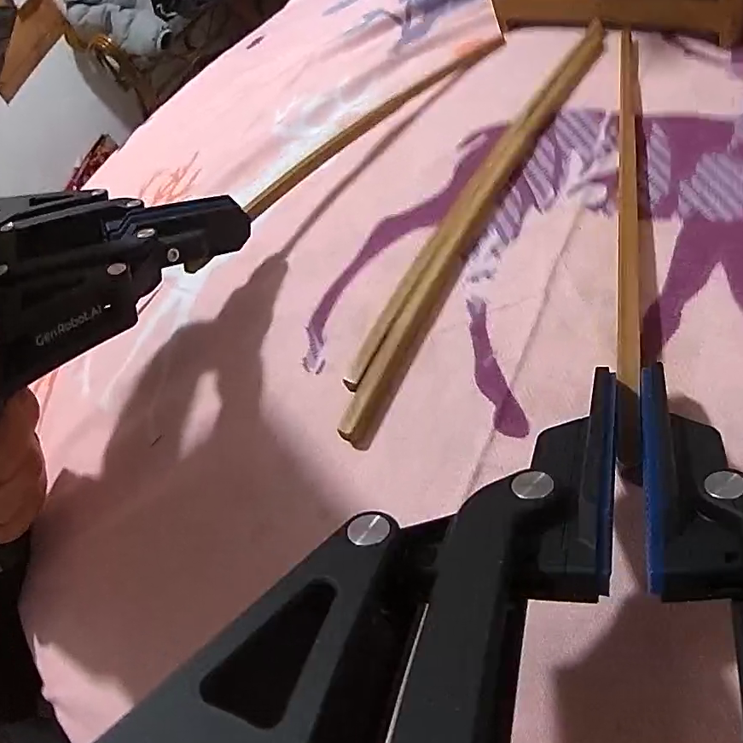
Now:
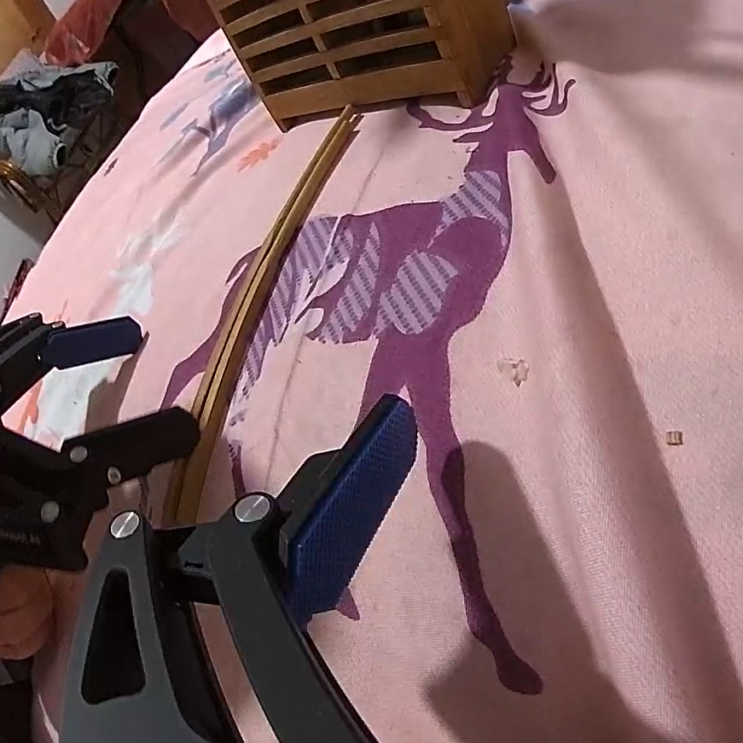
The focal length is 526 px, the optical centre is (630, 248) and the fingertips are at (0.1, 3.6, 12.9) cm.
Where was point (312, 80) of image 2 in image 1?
out of view
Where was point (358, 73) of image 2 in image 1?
out of view
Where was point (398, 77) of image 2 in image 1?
[667, 4]
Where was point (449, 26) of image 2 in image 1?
out of view
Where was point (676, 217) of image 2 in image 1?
out of view
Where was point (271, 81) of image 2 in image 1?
out of view
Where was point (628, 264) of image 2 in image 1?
out of view
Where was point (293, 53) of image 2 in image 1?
out of view
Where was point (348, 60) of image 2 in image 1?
out of view
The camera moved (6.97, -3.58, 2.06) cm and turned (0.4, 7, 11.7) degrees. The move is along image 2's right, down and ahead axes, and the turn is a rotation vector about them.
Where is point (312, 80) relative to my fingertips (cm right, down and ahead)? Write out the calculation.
Same point in image 1: out of view, so can't triangulate
Depth by eye ~ 22.6 cm
Right of the camera ~ -16.4 cm
Down from the camera ~ -8.7 cm
From the fingertips = (right, down, depth) - fingertips = (-16.4, -8.7, 22.6) - (0.1, 3.6, 12.9) = (-16.5, -12.3, 9.7) cm
Between the fingers? no
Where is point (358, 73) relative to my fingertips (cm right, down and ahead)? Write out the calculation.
Same point in image 1: out of view, so can't triangulate
Depth by eye ~ 21.7 cm
Right of the camera ~ -13.0 cm
Down from the camera ~ -8.3 cm
From the fingertips = (right, down, depth) - fingertips = (-13.0, -8.3, 21.7) - (0.1, 3.6, 12.9) = (-13.1, -11.9, 8.8) cm
Between the fingers? no
